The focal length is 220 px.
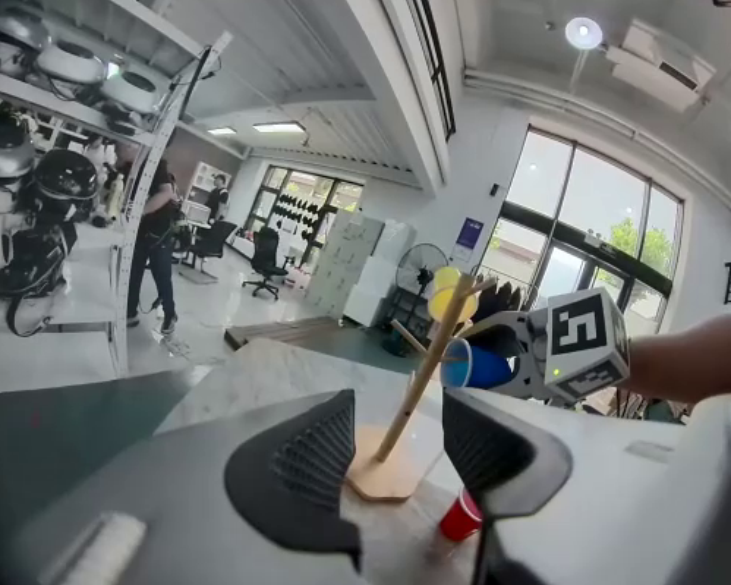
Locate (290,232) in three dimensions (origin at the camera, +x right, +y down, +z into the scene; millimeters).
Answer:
(-1711, -1342, 4865)

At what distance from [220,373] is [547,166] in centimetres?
473.8

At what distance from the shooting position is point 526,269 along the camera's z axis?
296.1 cm

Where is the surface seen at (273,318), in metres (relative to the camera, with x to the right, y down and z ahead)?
(-1.230, 0.354, 2.890)

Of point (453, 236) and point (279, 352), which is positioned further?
point (453, 236)

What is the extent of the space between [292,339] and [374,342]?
112.2cm

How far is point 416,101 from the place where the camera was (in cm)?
169.0

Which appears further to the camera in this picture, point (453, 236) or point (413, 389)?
point (453, 236)

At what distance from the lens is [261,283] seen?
3638 millimetres

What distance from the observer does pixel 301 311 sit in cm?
350.1

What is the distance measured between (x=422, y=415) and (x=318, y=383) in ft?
0.85

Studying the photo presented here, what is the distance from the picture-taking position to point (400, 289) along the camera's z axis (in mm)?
3443

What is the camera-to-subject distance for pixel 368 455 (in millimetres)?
324

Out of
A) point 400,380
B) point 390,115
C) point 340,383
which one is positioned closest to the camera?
point 340,383

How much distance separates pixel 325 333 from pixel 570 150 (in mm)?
5163

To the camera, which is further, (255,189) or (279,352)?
(255,189)

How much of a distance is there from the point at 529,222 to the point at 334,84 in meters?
3.42

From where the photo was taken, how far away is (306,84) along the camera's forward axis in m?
1.99

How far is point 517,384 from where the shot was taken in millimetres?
189

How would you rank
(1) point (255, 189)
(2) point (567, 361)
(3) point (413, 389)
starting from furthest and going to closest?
(1) point (255, 189) → (3) point (413, 389) → (2) point (567, 361)

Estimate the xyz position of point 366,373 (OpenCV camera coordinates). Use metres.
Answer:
(0.001, 0.228, 0.609)

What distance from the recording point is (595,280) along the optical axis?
244.6 cm

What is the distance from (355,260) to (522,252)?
2733 millimetres
